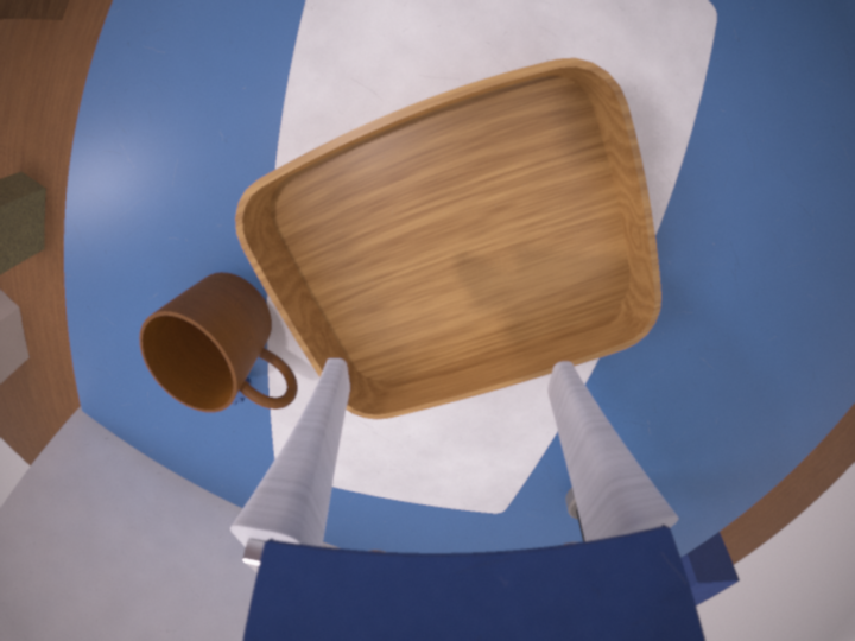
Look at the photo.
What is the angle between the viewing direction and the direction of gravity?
29 deg

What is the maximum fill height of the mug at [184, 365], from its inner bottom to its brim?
7.6 cm

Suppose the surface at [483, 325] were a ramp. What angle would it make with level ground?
0 deg

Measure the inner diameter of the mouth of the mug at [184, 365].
8.6 cm

